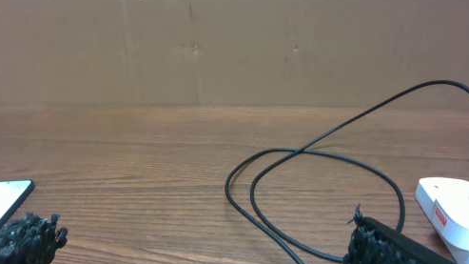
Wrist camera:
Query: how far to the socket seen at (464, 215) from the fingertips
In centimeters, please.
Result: Around 28.6cm, I'd say.
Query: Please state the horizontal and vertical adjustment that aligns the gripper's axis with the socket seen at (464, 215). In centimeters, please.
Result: Move the gripper 22.4cm to the right and 11.5cm down.
